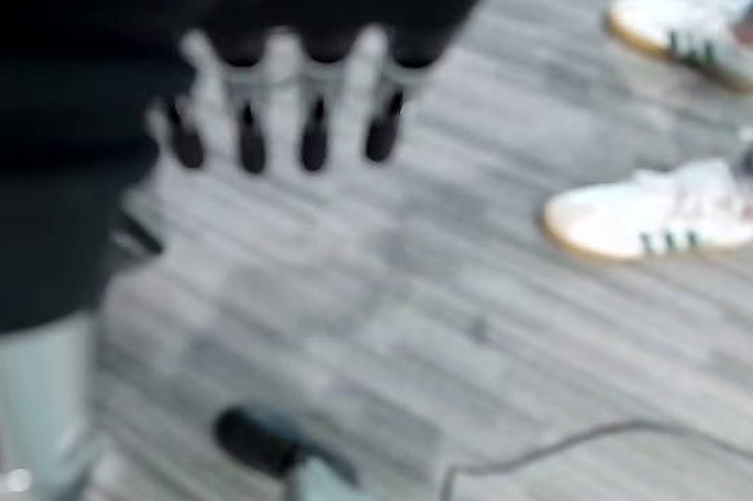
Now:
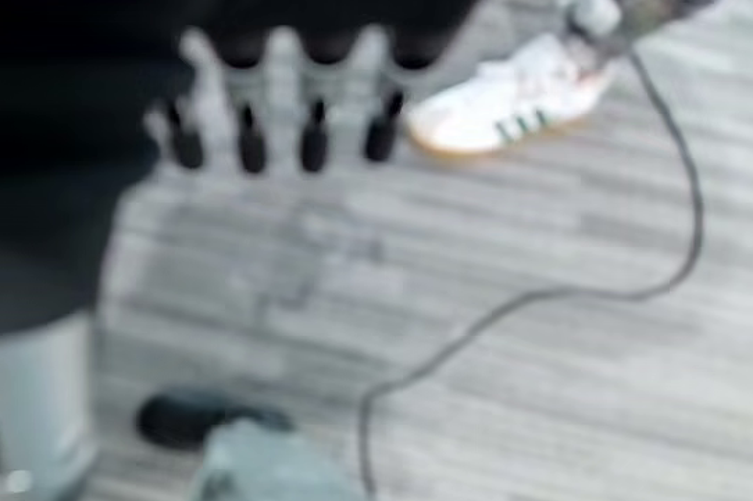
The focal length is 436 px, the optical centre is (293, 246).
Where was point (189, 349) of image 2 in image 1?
[276, 372]
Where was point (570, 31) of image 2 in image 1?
[745, 167]
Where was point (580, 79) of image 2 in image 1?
[743, 215]
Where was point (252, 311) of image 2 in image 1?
[342, 353]
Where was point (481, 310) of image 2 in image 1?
[580, 422]
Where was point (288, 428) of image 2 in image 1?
[354, 480]
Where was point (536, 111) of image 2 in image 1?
[689, 232]
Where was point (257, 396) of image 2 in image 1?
[329, 437]
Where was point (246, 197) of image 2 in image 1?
[361, 243]
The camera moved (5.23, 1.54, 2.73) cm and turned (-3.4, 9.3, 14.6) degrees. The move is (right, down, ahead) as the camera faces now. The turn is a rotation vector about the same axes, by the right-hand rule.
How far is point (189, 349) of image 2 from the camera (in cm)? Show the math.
In image 1: (276, 372)
Lens distortion: small
Corrected for the turn = (276, 372) rotated by (3.4, -9.3, -14.6) degrees = (235, 355)
Disparity in x = 235 - 189 = 46 px
Pixels from centre = 235 - 293 = -58 px
Depth = (focal length × move right - pixels from centre × move ahead) / disparity = (436 × 5.23 - (-58) × 2.73) / 46 = (2280.28 - (-158.34)) / 46 = 2438.62 / 46 = 53.0 cm
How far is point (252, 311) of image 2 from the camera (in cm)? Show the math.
In image 1: (342, 353)
Lens distortion: small
Corrected for the turn = (342, 353) rotated by (3.4, -9.3, -14.6) degrees = (293, 319)
Disparity in x = 293 - 252 = 41 px
Pixels from centre = 293 - 293 = 0 px
Depth = (focal length × move right - pixels from centre × move ahead) / disparity = (436 × 5.23 - 0 × 2.73) / 41 = (2280.28 - 0) / 41 = 2280.28 / 41 = 55.6 cm
